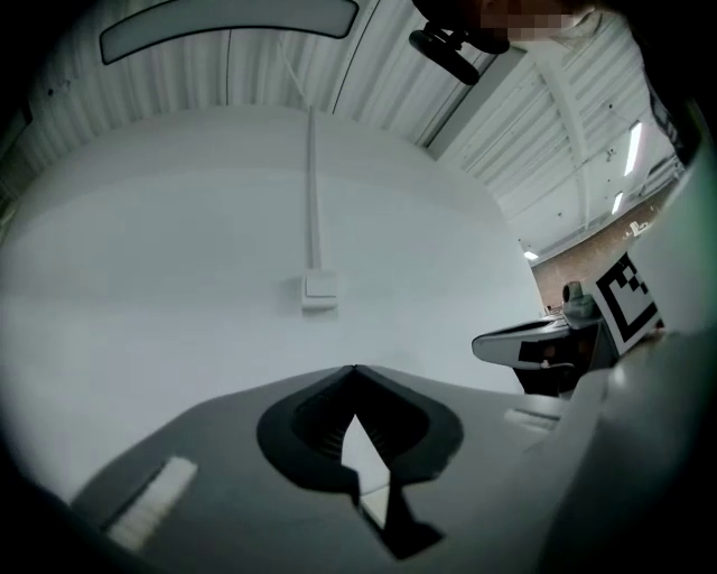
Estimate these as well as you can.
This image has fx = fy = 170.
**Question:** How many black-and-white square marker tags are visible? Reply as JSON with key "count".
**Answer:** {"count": 1}

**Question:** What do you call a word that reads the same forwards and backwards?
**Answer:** A palindrome

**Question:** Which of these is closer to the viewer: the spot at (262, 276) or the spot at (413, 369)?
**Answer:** In this photo, of the spot at (262, 276) and the spot at (413, 369), the one closer to the camera is the spot at (262, 276).

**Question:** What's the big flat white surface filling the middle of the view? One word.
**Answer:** Wall

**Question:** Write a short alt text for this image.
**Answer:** Fisheye view from a gripper camera facing a plain white wall beneath a corrugated ceiling.

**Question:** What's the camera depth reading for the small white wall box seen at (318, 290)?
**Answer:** Measured from the camera, the small white wall box seen at (318, 290) is 36 centimeters away.

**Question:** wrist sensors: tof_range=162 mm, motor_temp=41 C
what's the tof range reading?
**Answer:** 162 mm

